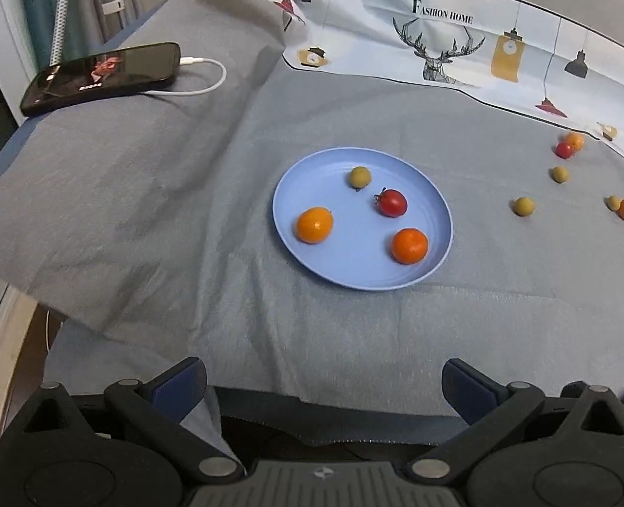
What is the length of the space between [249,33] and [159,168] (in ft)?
0.83

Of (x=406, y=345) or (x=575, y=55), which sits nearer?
(x=406, y=345)

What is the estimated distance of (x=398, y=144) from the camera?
0.47m

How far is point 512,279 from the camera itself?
1.184 ft

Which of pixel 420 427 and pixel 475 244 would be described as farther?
pixel 475 244

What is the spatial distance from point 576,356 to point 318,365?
0.28m

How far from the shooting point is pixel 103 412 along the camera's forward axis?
0.266 ft

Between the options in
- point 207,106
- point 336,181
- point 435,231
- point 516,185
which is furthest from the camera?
point 516,185

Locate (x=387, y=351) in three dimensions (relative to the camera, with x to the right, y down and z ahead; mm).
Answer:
(68, 88, 316)

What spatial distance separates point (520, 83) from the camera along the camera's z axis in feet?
1.93

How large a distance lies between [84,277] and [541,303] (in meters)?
0.43

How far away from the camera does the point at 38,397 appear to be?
73mm

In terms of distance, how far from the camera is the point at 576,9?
1.451 ft

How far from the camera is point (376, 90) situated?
1.767 feet

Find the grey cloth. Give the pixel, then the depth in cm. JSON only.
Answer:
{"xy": [386, 338], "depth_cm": 32.2}

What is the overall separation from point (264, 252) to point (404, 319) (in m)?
0.15

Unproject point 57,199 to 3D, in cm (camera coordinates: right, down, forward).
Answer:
(-17.7, -4.0, 20.5)

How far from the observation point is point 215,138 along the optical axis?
0.36 m
